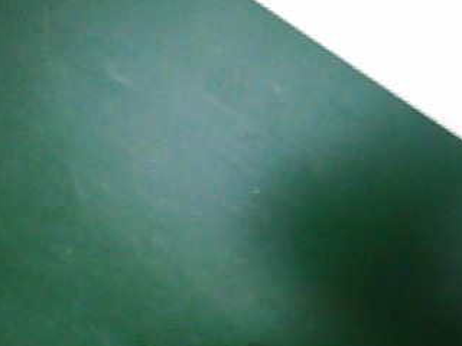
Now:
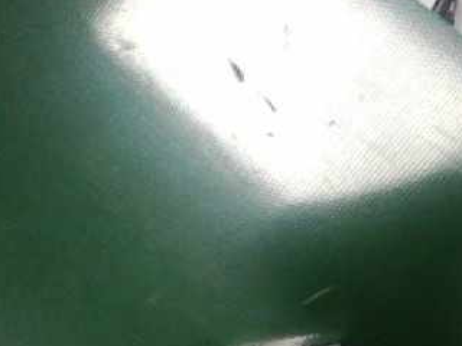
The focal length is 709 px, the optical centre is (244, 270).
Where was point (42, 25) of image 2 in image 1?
[172, 274]
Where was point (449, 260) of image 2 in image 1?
out of view
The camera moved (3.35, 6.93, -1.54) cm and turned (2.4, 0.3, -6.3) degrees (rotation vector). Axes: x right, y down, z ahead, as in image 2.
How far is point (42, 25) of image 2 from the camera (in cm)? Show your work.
Match in image 1: (172, 274)
Lens distortion: small
Corrected for the turn = (172, 274) rotated by (-2.4, -0.3, 6.3) degrees = (167, 296)
Disparity in y = 296 - 25 = 271 px
Pixels from centre = 296 - 270 = 26 px
Depth = (focal length * move down - pixels from centre * move ahead) / disparity = (709 * 6.93 - 26 * (-1.54)) / 271 = (4913.37 - (-40.04)) / 271 = 4953.41 / 271 = 18.3 cm
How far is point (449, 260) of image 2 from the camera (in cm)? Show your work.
Match in image 1: out of view, so can't triangulate
Depth ~ 16.9 cm
